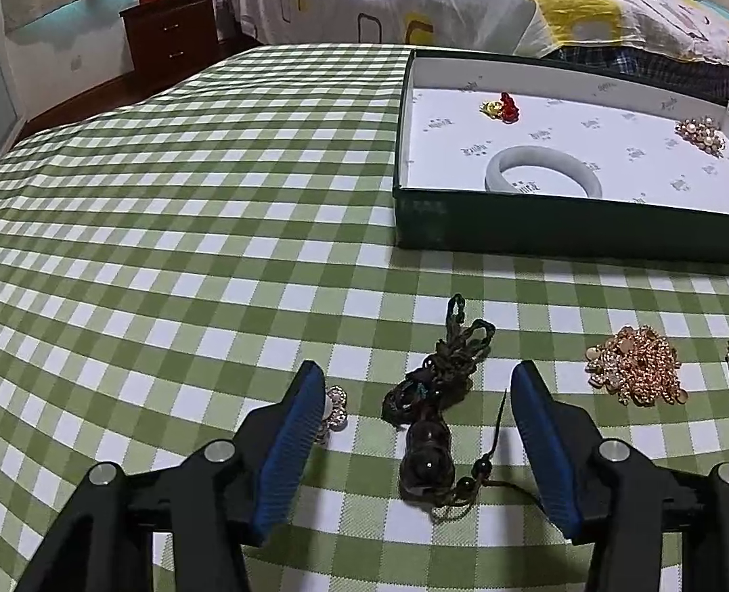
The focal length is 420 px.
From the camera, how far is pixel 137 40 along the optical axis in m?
1.486

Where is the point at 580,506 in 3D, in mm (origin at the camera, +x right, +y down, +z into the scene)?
(38, 39, 62)

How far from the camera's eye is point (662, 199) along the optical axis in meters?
0.212

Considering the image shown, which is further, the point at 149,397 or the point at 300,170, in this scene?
the point at 300,170

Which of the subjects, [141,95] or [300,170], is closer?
[300,170]

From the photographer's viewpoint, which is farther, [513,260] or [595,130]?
[595,130]

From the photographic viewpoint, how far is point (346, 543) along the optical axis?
114 mm

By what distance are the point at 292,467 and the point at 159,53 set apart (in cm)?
216.1

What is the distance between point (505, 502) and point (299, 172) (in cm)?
20.7

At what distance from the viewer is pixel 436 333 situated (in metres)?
0.164

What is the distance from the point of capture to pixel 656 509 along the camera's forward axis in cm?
5.3

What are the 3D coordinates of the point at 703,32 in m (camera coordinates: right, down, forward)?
(0.895, -0.710, 0.670)

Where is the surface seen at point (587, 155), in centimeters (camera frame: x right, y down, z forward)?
(15.1, -9.6, 24.4)

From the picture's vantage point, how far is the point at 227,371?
0.158 meters

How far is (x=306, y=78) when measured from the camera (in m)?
0.386

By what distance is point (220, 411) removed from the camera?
0.146 m

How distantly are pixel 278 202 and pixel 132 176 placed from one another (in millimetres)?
132

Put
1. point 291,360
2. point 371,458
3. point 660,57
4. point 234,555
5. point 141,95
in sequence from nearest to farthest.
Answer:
point 234,555 < point 371,458 < point 291,360 < point 660,57 < point 141,95

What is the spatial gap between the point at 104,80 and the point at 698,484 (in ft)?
8.643

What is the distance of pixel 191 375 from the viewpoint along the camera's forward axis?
0.157 meters

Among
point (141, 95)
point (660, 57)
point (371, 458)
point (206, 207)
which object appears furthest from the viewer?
point (141, 95)

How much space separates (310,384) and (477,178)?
0.172m
